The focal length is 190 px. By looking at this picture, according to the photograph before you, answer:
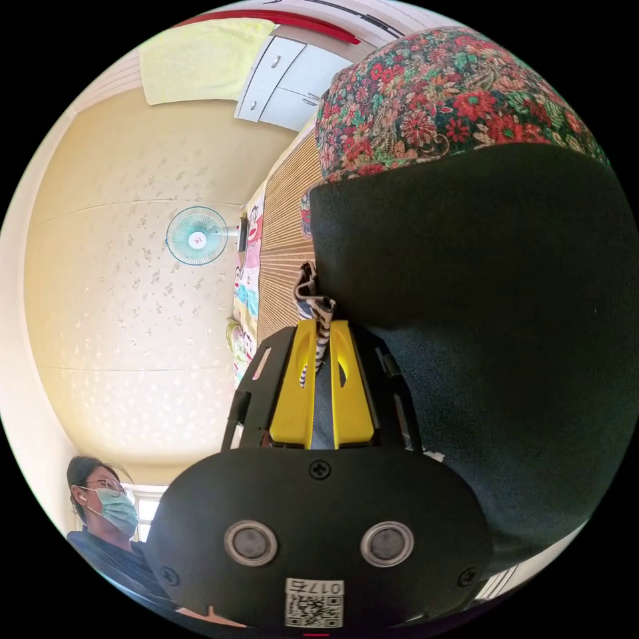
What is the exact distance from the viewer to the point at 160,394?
137.3 centimetres

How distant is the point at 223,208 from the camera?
48.68 inches

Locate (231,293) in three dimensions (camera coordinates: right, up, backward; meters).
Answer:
(-0.730, 0.281, -1.496)

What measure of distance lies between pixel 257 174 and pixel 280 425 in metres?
1.868

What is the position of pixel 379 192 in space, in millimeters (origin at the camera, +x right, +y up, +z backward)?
(38, 82, -93)

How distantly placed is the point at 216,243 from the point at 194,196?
1.816ft

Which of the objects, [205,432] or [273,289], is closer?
[273,289]

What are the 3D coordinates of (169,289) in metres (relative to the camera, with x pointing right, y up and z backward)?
(-1.198, 0.303, -1.222)

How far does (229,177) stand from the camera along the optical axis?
45.74 inches

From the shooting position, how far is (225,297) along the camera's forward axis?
4.842ft

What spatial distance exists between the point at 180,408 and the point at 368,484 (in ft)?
7.197

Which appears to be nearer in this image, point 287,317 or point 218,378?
point 287,317

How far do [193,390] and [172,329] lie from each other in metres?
0.647

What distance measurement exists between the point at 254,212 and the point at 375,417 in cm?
107.4

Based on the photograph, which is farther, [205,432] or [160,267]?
[205,432]

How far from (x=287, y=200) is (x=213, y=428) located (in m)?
2.281

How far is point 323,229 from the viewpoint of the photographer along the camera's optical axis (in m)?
0.152

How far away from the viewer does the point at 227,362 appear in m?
1.650

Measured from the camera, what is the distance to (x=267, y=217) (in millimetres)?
640

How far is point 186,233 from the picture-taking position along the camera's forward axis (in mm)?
928

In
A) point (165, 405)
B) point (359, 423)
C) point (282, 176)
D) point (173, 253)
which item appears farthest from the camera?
point (165, 405)

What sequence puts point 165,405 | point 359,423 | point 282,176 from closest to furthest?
point 359,423
point 282,176
point 165,405

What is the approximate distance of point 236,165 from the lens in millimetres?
1145
